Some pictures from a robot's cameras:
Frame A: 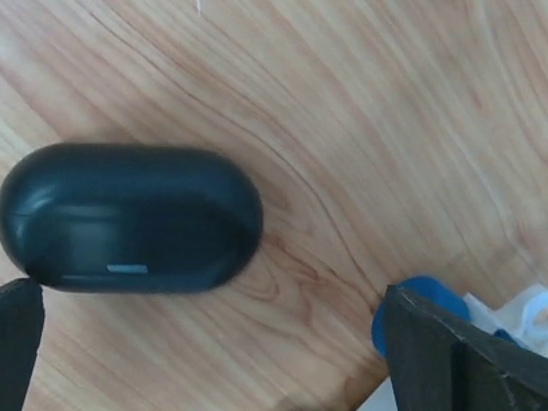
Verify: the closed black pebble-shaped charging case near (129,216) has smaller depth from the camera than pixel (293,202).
Yes.
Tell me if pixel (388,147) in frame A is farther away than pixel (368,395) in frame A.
No.
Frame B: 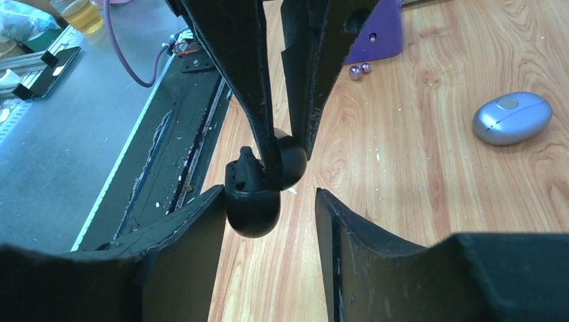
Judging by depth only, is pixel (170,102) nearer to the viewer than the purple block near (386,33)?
No.
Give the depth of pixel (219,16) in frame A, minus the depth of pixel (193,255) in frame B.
57 mm.
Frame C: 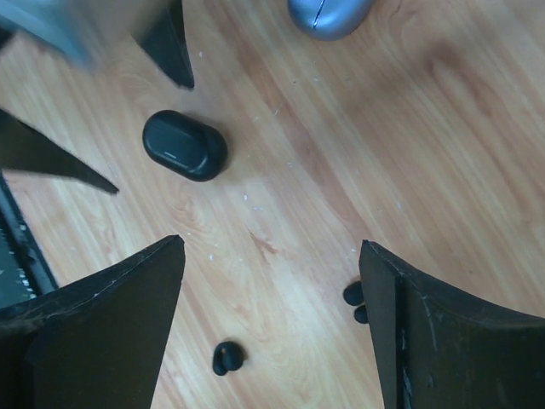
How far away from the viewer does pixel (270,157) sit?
249 mm.
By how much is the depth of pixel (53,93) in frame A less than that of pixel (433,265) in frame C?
71 mm.
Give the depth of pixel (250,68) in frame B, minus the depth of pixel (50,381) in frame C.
27 mm.
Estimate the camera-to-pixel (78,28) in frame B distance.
740 mm.
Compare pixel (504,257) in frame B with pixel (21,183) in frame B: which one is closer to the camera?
Pixel (504,257) in frame B.
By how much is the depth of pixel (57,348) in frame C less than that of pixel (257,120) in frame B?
45 mm.
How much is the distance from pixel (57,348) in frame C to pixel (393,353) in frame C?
80 mm.
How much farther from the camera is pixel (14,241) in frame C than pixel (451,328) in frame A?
258 mm.
